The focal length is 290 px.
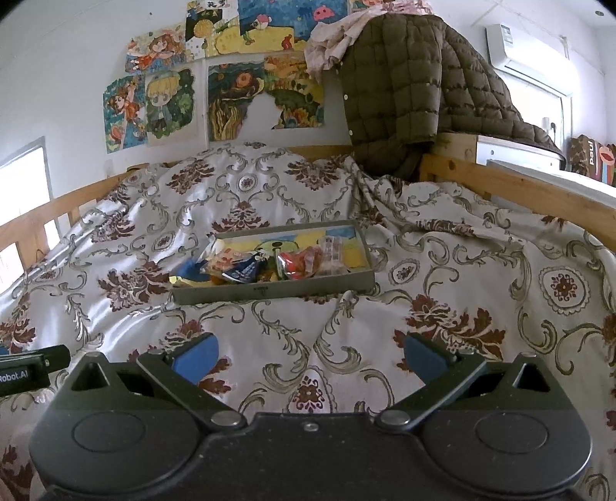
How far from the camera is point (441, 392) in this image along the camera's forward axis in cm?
6.3

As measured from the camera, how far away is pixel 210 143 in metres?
1.179

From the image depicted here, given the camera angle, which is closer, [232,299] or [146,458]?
[146,458]

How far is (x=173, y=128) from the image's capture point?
1.119 metres

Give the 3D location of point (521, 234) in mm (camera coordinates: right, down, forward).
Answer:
(352, -54, 388)

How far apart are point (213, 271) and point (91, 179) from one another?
125.8 cm

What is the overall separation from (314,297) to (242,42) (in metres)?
1.227

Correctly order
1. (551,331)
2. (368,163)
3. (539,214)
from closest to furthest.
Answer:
(551,331) → (539,214) → (368,163)

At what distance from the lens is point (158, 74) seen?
0.989 m

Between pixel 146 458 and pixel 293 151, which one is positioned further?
pixel 293 151

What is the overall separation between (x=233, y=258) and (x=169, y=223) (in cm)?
29.2

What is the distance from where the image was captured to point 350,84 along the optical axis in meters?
0.885

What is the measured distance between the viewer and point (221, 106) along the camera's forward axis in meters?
1.113

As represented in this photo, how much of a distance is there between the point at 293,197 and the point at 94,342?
0.628 m

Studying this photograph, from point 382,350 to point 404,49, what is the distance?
0.861 metres

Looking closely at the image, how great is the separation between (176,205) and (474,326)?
76.6cm

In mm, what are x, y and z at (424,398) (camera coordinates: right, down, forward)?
(28, 32, 61)

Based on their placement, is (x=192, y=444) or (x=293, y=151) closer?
(x=192, y=444)

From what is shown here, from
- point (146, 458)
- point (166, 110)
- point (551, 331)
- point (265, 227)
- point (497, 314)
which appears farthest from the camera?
point (166, 110)

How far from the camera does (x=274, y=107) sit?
3.778 feet

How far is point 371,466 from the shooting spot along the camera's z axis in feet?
0.137

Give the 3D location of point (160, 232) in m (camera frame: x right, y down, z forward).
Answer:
(-0.396, -0.088, 0.679)

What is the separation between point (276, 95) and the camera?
1128 mm
